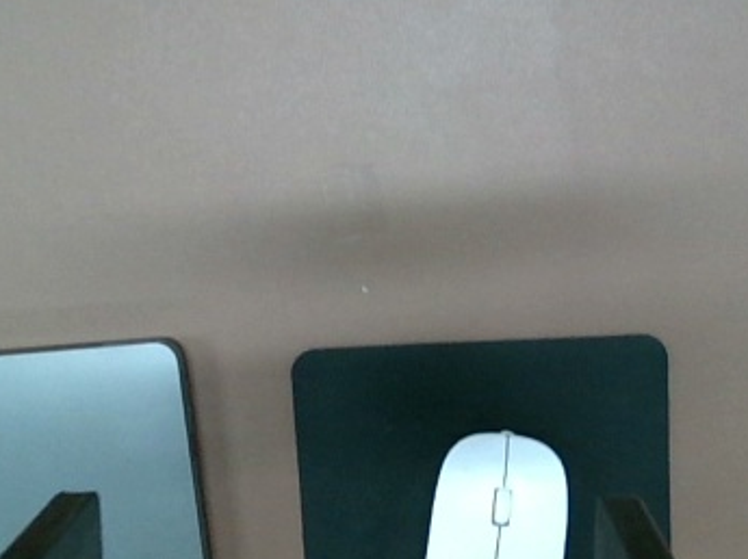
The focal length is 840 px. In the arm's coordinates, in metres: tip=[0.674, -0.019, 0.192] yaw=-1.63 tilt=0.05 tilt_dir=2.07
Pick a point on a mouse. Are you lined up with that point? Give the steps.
Mouse: at (495, 547)
Where the gripper would land: (401, 288)
Offset right in the picture ≈ 0.039 m
Offset up in the picture ≈ -0.106 m
Picture right, in the arm's axes = (cos(yaw), sin(yaw)) = (cos(-1.63), sin(-1.63)) = (-0.059, -0.998)
Picture up, in the arm's axes = (-sin(yaw), cos(yaw)) = (0.998, -0.059)
Move = offset right × picture right + offset up × picture up = 0.039 × (-0.059, -0.998) + (-0.106) × (0.998, -0.059) = (-0.108, -0.033) m
Goal = tip + move = (0.674, -0.019) + (-0.108, -0.033) = (0.566, -0.052) m
Distance to move = √((-0.108)² + (-0.033)²) = 0.113 m
Lined up (within 0.02 m)? 0.113 ≥ 0.02, so no
